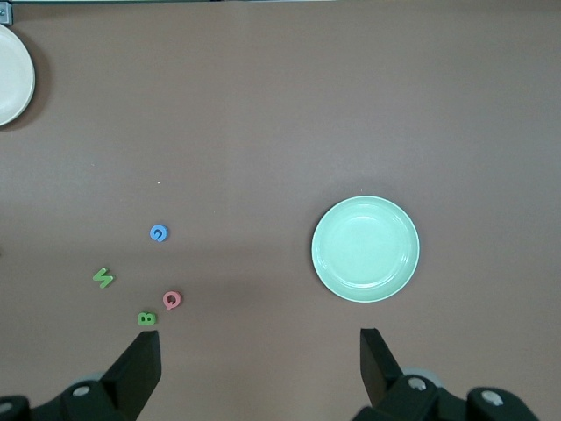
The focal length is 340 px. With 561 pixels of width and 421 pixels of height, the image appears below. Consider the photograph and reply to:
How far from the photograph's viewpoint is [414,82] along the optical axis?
2.072 feet

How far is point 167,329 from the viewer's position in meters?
0.66

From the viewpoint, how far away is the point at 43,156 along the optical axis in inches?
25.73

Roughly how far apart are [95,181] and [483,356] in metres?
0.82

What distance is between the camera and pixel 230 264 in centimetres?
65.3

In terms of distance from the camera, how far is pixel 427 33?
0.63 m

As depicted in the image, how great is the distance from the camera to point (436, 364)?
65.1cm

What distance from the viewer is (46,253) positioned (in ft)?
2.17

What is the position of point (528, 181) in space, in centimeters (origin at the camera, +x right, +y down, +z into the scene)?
(46.3, -5.8, 63.4)

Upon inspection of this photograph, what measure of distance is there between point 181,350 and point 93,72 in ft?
1.85

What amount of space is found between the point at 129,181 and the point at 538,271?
80.2 cm

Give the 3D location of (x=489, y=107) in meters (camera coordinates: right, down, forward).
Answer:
(0.388, -0.196, 0.630)

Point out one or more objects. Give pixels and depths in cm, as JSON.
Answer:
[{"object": "cream plate", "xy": [13, 74], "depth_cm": 64.3}]

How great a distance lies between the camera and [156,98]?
2.112 ft

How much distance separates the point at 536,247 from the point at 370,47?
49.2 cm
